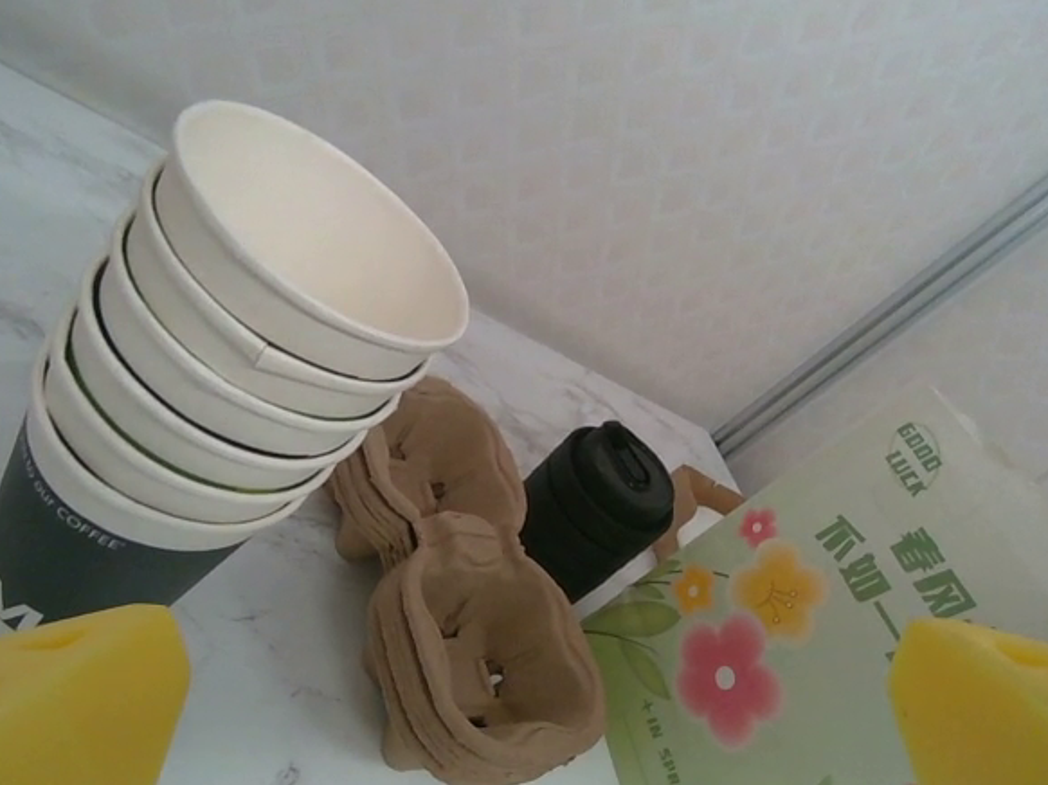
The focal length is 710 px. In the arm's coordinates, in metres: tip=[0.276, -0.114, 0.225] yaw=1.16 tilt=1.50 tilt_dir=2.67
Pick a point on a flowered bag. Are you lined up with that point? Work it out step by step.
Flowered bag: pixel (823, 667)
Spot straight below the gripper: below the image
Offset right in the image: about 0.243 m
Offset up in the image: about 0.157 m
Image right, in the arm's axes = (cos(yaw), sin(yaw)) = (cos(1.16), sin(1.16)) = (0.399, 0.917)
Image up, in the arm's axes = (-sin(yaw), cos(yaw)) = (-0.917, 0.399)
Move = offset right * image right + offset up * image up = 0.243 * (0.399, 0.917) + 0.157 * (-0.917, 0.399) = (-0.047, 0.285) m
Goal = tip + move = (0.276, -0.114) + (-0.047, 0.285) = (0.229, 0.171) m
Length of the move = sqrt((-0.047)^2 + 0.285^2) = 0.289 m
Lined up (within 0.02 m)? 0.289 >= 0.02, so no
